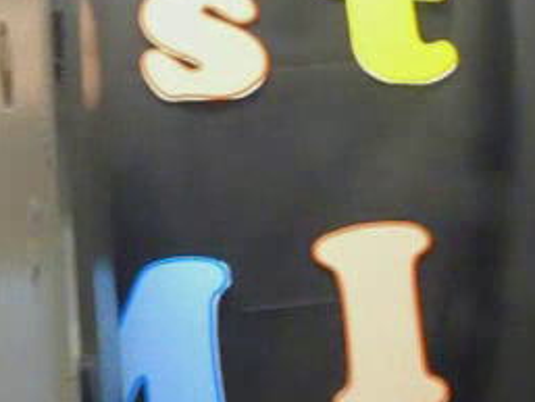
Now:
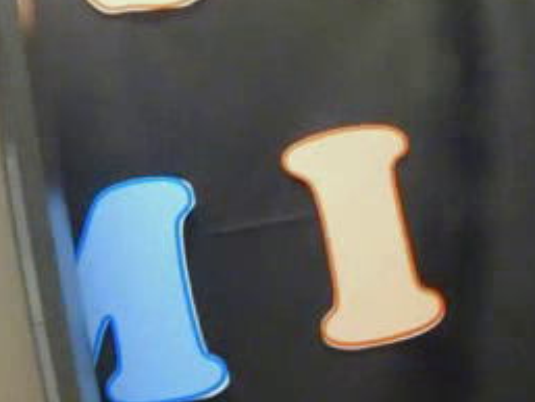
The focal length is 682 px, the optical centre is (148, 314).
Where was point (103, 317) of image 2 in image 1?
[137, 377]
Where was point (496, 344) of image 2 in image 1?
out of view
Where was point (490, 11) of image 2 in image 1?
[522, 111]
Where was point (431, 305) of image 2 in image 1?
[437, 390]
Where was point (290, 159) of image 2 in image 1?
[320, 249]
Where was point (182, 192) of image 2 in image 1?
[219, 273]
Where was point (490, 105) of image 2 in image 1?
[511, 204]
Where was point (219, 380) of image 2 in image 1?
out of view
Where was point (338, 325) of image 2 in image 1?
out of view
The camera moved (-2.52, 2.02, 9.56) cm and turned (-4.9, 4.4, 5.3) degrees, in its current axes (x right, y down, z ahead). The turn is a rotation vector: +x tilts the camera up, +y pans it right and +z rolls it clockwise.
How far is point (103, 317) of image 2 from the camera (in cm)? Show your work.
Same point in image 1: (137, 377)
Lens distortion: too large to triangulate
Depth by eye ~ 83.1 cm
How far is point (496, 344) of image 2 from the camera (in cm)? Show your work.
Same point in image 1: out of view, so can't triangulate
Depth by eye ~ 82.8 cm
